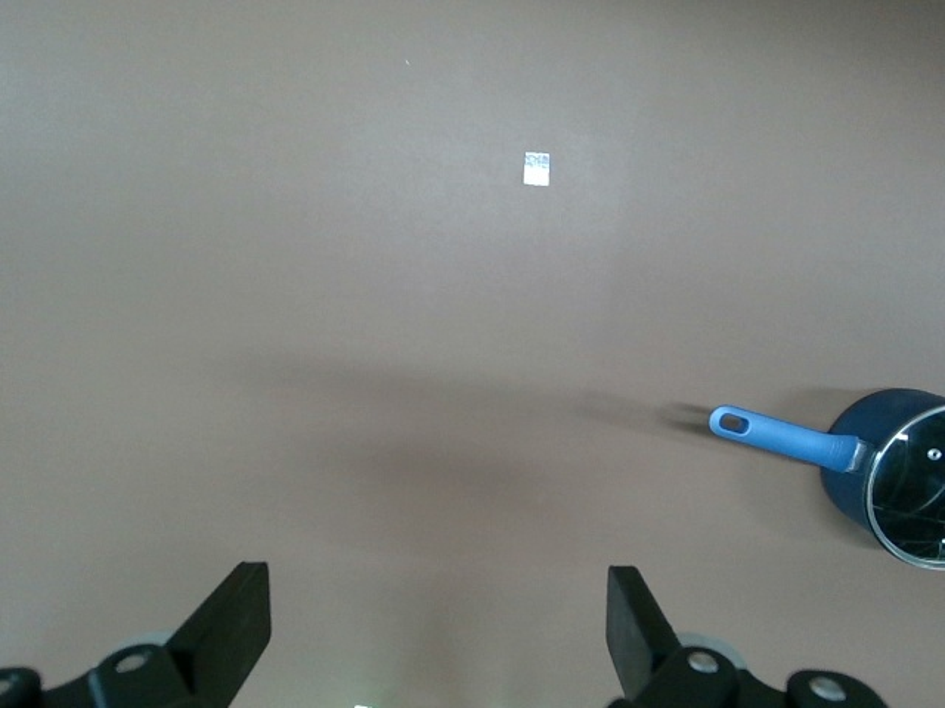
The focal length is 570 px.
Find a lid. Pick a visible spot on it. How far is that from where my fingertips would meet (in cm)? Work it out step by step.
Where the fingertips would meet: at (441, 576), depth ≈ 16.4 cm
Lid: at (907, 480), depth ≈ 55.5 cm
Ahead = object depth - fingertip depth = 55.5 - 16.4 = 39.1 cm
Right of the fingertips ≈ 43.1 cm
Down from the fingertips ≈ 5.5 cm
Straight-line distance = √(ahead² + right² + down²) = √(39.1² + 43.1² + 5.5²) = 58.5 cm
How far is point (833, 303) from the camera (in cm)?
59.2
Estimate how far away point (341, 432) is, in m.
0.615
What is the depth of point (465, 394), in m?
0.608
